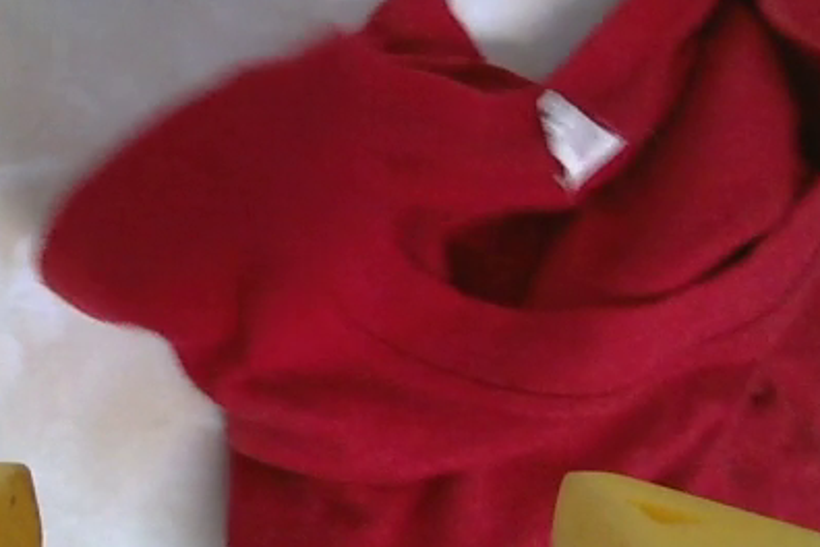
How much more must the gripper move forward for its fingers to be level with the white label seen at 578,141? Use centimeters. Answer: Close to 12.5 centimeters.
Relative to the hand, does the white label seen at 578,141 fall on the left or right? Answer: I'd say right.
